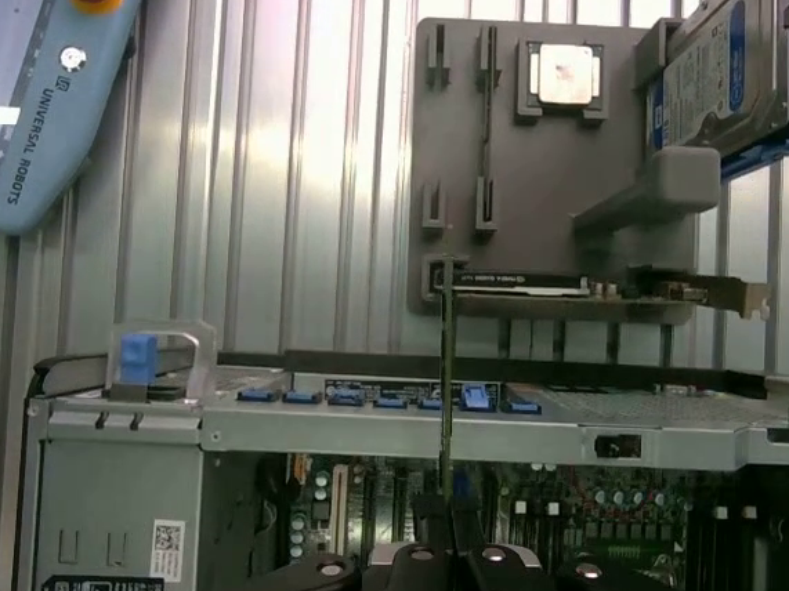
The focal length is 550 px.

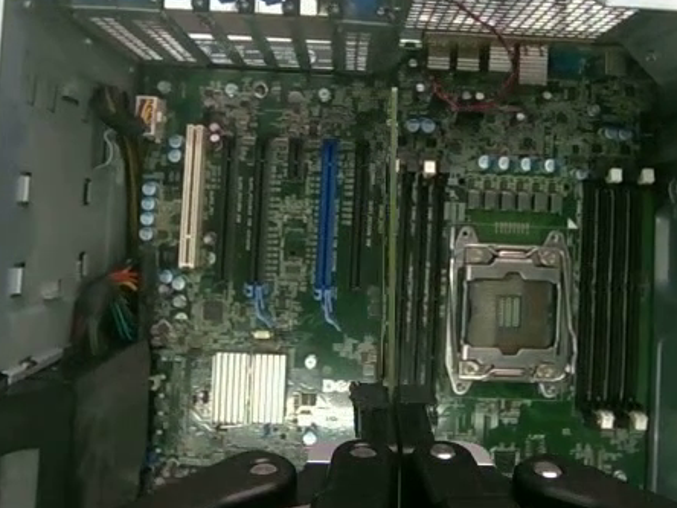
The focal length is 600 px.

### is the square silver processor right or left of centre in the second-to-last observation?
Right

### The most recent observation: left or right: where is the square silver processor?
Right

